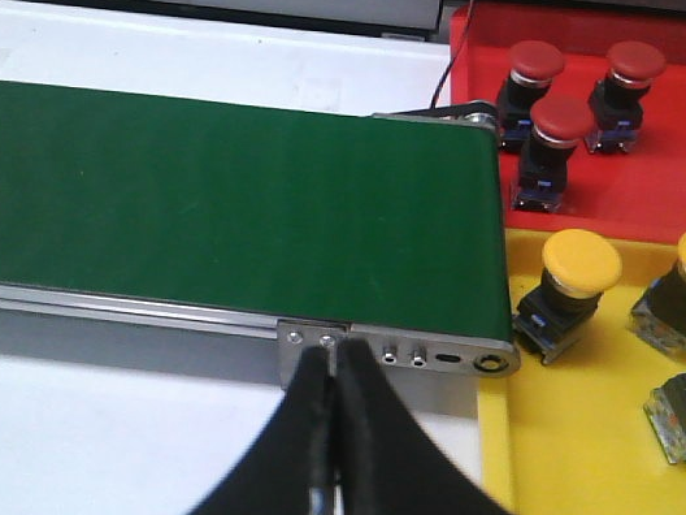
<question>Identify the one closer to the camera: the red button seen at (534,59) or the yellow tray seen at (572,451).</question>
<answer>yellow tray</answer>
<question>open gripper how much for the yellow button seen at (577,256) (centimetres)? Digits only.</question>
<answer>3.5</answer>
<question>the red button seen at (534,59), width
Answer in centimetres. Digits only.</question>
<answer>3.5</answer>
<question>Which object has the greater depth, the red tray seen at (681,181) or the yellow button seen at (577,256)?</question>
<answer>red tray</answer>
